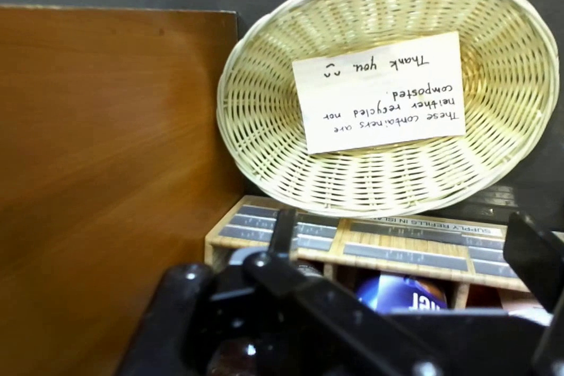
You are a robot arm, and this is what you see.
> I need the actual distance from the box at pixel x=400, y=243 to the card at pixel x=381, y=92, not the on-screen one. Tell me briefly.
11.9 centimeters
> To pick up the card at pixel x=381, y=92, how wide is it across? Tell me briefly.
About 7.5 centimeters across.
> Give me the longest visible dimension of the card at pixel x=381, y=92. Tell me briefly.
around 12.6 centimeters
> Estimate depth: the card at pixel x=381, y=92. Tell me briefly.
Maybe 30.5 centimeters.
